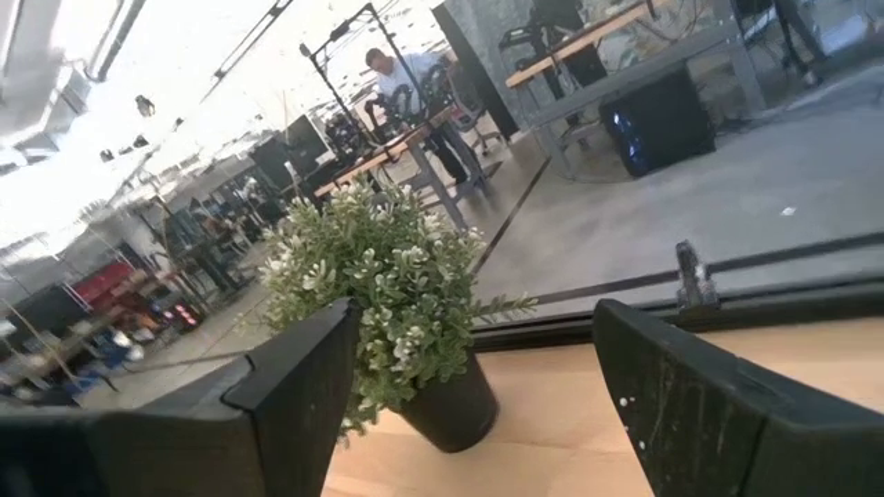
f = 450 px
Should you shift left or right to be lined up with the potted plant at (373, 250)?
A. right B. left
B. left
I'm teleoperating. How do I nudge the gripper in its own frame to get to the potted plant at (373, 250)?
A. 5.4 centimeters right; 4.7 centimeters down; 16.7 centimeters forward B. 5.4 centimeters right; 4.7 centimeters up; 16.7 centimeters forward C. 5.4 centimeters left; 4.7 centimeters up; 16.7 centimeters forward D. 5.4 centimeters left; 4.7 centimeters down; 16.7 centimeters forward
D. 5.4 centimeters left; 4.7 centimeters down; 16.7 centimeters forward
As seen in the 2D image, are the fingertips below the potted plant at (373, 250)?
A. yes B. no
A. yes
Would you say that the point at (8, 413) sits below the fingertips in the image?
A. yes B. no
A. yes
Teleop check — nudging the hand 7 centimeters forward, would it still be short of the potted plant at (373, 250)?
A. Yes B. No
A. Yes
